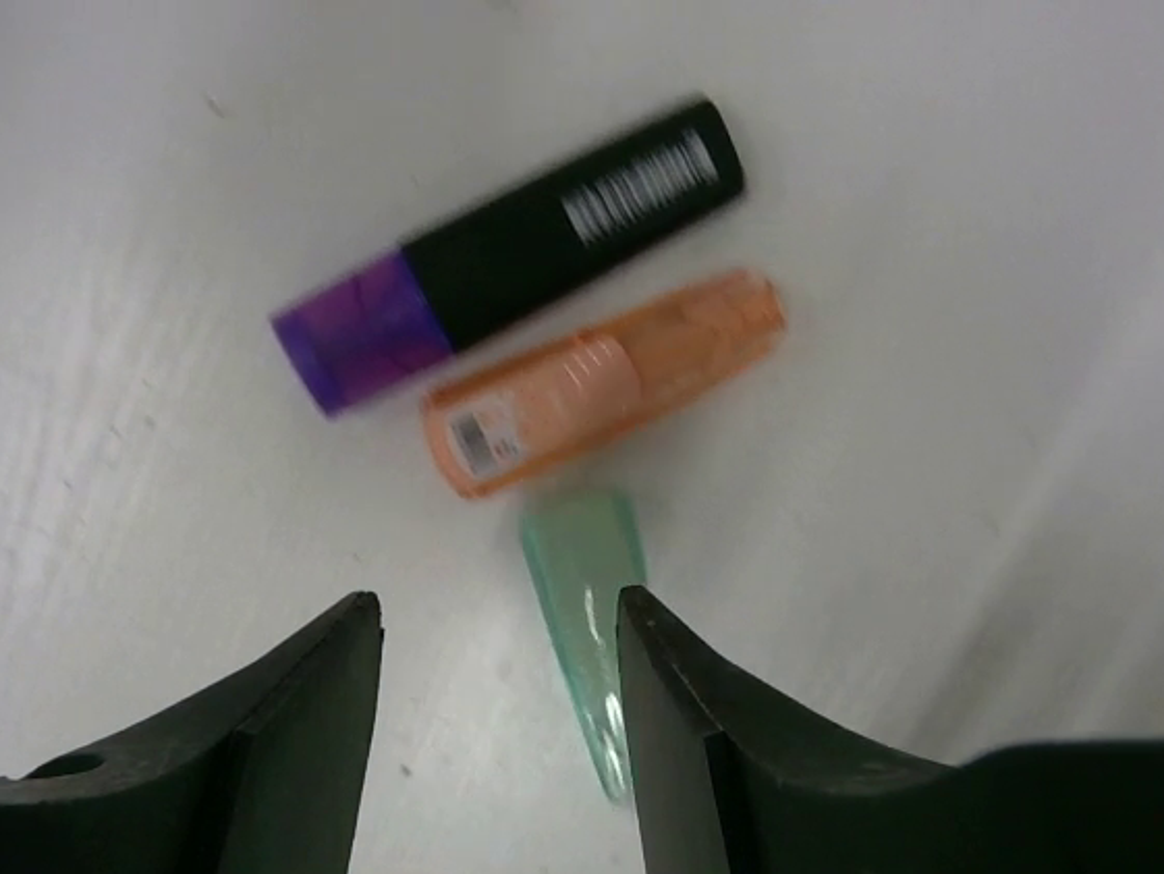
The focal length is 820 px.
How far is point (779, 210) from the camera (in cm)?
18.4
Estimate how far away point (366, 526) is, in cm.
19.7
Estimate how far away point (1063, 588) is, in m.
0.208
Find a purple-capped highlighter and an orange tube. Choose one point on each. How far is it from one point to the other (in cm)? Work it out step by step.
Purple-capped highlighter: at (465, 279), depth ≈ 17.2 cm
Orange tube: at (571, 395), depth ≈ 18.0 cm
Offset in the image plane ≈ 3.2 cm
Depth offset = 18.0 - 17.2 = 0.8 cm
Total distance = sqrt(offset in the image plane^2 + depth offset^2) = sqrt(3.2^2 + 0.8^2) = 3.3 cm
